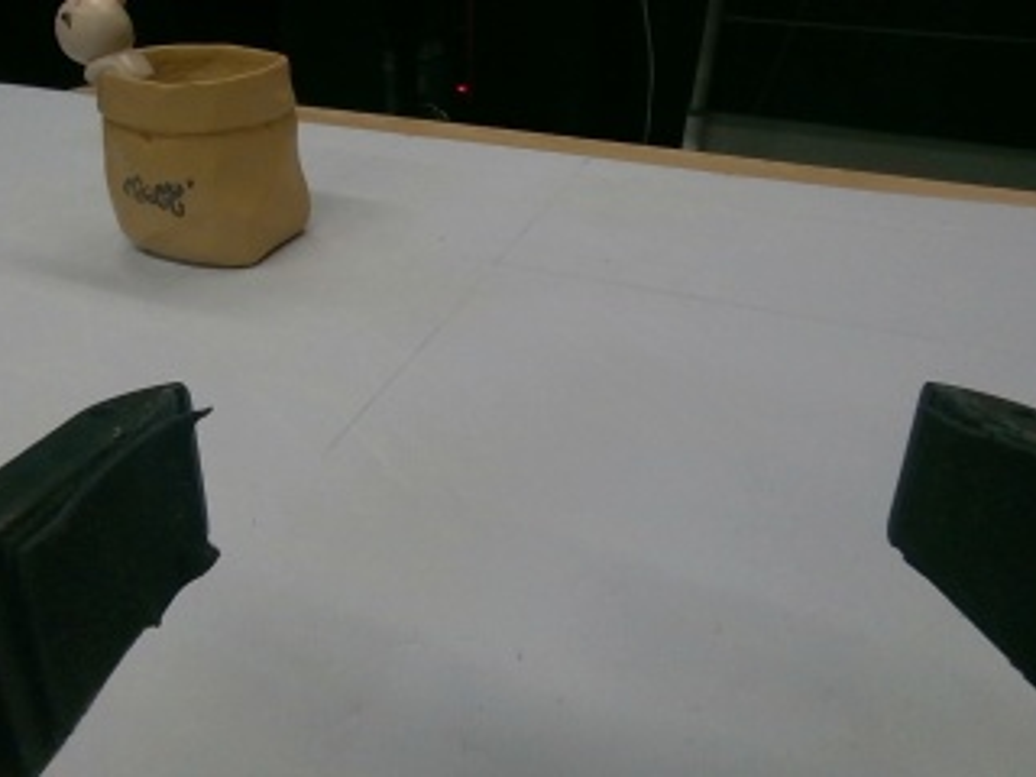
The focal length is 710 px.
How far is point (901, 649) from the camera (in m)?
0.154
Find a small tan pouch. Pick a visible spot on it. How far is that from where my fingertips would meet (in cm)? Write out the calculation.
Where the fingertips would meet: at (543, 429), depth: about 11.2 cm
Small tan pouch: at (199, 121), depth: about 26.8 cm
Ahead = object depth - fingertip depth = 26.8 - 11.2 = 15.6 cm
Right of the fingertips: about -11.9 cm
Down from the fingertips: about -10.9 cm
Distance = sqrt(ahead^2 + right^2 + down^2) = sqrt(15.6^2 + (-11.9)^2 + (-10.9)^2) = 22.4 cm
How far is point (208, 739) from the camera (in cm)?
13.9
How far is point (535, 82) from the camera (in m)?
1.758
